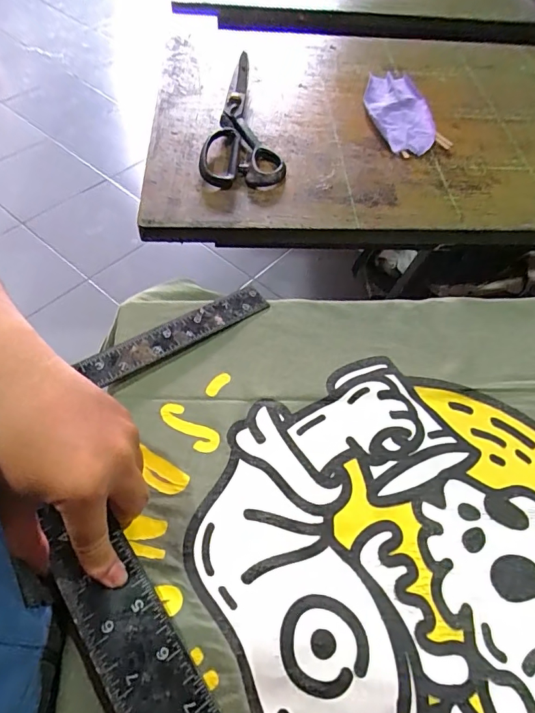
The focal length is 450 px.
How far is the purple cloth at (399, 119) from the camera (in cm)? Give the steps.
Edge pixels: (370, 75), (421, 156)
Physical size ≈ 11.1 cm
Size in the image = sqrt((421 - 370)^2 + (156 - 75)^2) = 96 px
Distance = focal length * physical size / size in the image = 450 * 11.1 / 96 = 52.0 cm
